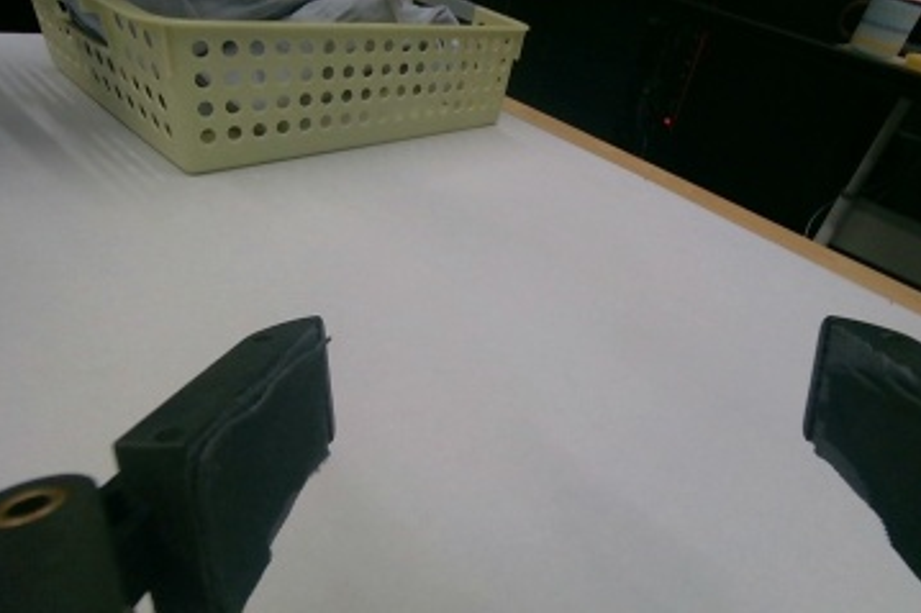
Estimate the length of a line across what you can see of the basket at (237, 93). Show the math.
Physical span: about 29.9 cm
Edges: (78, 85), (506, 85)
Apparent span = 506 - 78 = 428 px
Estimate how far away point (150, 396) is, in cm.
18.9
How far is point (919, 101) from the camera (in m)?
0.95
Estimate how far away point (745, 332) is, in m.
0.30
